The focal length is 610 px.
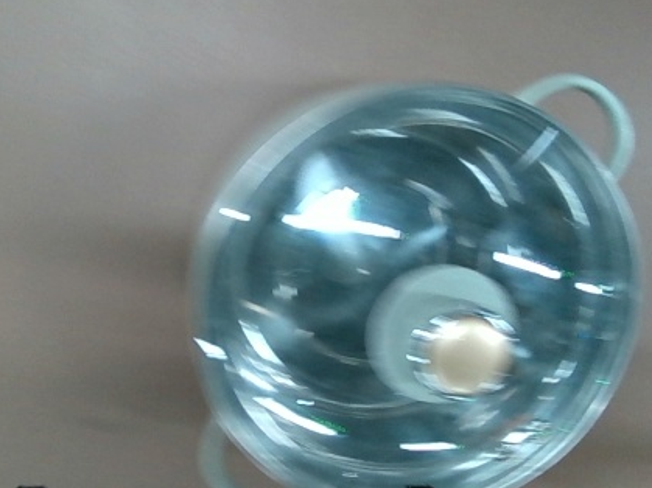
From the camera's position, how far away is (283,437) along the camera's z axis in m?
0.338

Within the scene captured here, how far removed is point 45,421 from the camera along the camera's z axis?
437mm

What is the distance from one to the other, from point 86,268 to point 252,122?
0.523ft

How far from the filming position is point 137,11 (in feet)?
1.302

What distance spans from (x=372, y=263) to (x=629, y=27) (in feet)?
0.902

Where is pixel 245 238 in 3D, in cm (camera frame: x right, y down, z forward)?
(-4.4, -0.3, 32.1)

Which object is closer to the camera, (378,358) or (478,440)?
(378,358)

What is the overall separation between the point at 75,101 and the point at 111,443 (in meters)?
0.259

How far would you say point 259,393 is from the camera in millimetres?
335

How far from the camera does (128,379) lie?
444 millimetres

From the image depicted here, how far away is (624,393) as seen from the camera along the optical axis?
0.526 metres

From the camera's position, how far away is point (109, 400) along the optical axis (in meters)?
0.444

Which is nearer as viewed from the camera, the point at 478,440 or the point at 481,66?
the point at 478,440

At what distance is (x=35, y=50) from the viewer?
0.389 meters

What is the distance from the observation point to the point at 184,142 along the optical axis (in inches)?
16.48

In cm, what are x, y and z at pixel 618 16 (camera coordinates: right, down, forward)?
(20.8, -16.3, 46.0)

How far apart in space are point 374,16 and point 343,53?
0.107 ft

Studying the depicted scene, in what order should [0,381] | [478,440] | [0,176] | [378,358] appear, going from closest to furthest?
[378,358]
[478,440]
[0,176]
[0,381]

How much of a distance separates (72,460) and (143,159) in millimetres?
243

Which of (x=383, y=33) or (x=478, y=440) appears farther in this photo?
(x=383, y=33)

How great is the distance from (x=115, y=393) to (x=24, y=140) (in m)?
0.198

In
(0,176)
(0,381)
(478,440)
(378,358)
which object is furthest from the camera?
(0,381)

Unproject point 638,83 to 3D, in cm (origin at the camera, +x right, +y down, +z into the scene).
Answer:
(22.9, -11.8, 47.3)
